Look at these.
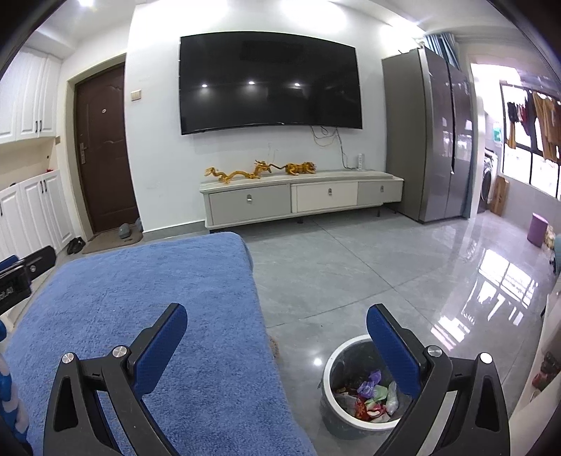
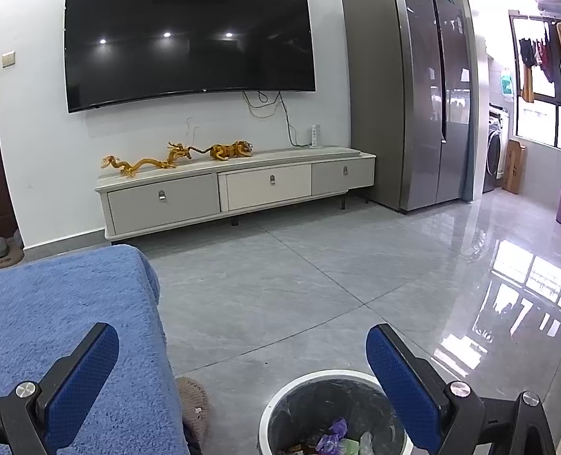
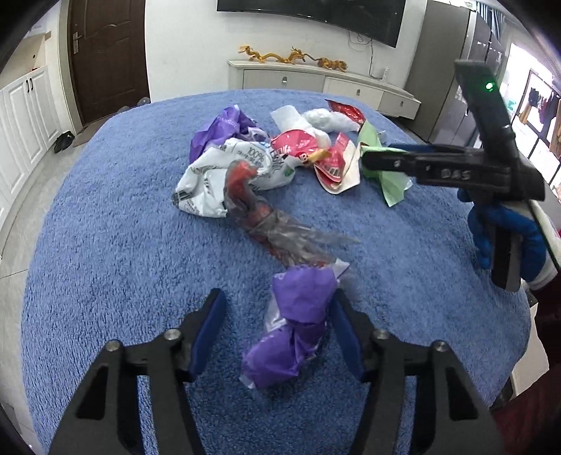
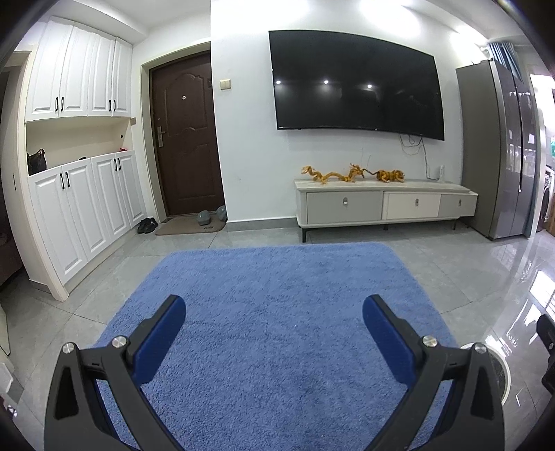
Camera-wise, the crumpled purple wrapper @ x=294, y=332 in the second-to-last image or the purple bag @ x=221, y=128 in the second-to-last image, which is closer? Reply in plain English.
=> The crumpled purple wrapper is nearer the lens.
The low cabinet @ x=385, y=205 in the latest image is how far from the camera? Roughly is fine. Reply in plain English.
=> I'd estimate 1.4 meters.
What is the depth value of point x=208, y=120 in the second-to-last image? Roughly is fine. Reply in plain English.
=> Somewhere near 0.3 meters.
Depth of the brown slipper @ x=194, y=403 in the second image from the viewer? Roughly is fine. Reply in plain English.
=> Close to 0.6 meters.
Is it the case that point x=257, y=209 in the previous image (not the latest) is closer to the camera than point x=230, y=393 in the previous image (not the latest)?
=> Nope
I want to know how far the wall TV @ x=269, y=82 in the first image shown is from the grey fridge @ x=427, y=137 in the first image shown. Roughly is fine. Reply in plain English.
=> Best guess: 1.4 meters.
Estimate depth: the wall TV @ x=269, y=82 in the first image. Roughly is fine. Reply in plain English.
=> Looks like 1.3 meters.
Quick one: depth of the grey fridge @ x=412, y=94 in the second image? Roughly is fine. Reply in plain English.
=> About 1.7 meters.
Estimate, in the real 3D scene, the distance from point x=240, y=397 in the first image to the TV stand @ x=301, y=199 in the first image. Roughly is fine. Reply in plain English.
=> They're about 1.5 meters apart.
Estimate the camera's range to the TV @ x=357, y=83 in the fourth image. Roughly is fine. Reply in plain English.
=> It's roughly 1.2 meters from the lens.
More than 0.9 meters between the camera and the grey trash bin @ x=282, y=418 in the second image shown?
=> Nope
